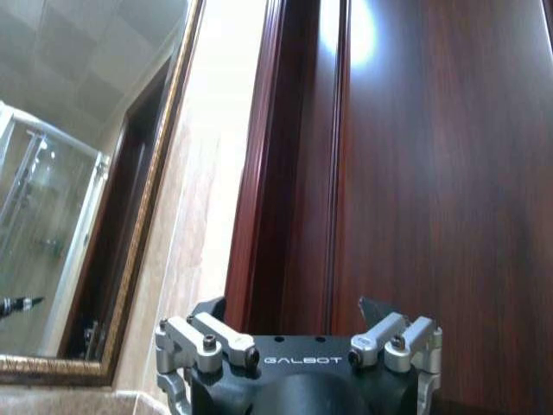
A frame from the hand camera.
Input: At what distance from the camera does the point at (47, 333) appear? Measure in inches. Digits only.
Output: 20.7
